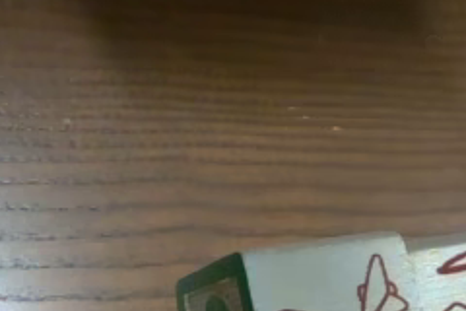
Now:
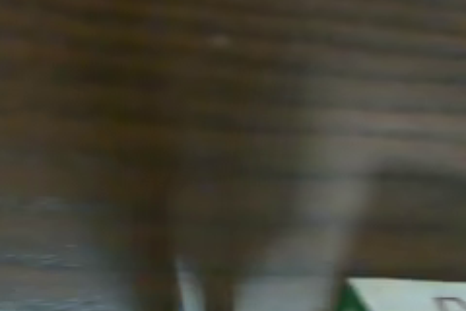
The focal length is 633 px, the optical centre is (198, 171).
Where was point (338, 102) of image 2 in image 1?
[126, 145]
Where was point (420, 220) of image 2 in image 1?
[176, 201]
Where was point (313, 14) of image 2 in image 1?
[109, 106]
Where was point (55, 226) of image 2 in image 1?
out of view
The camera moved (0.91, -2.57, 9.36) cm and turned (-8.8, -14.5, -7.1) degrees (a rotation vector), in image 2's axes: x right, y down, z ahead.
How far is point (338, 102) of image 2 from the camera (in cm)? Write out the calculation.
Same point in image 1: (126, 145)
Lens distortion: small
With the camera's turn undone = (126, 145) rotated by (8.8, 14.5, 7.1) degrees = (297, 47)
Parallax in y = 47 - 102 = -55 px
Pixels from centre = 47 - 171 = -124 px
Depth = (focal length * move down - pixels from centre * move ahead) / parallax = (633 * (-2.57) - (-124) * 9.36) / (-55) = (-1626.81 - (-1160.64)) / (-55) = -466.17 / (-55) = 8.5 cm
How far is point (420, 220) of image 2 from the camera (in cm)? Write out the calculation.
Same point in image 1: (176, 201)
Lens distortion: small
With the camera's turn undone = (176, 201) rotated by (8.8, 14.5, 7.1) degrees = (341, 110)
Parallax in y = 110 - 220 = -110 px
Pixels from centre = 110 - 171 = -61 px
Depth = (focal length * move down - pixels from centre * move ahead) / parallax = (633 * (-2.57) - (-61) * 9.36) / (-110) = (-1626.81 - (-570.96)) / (-110) = -1055.85 / (-110) = 9.6 cm
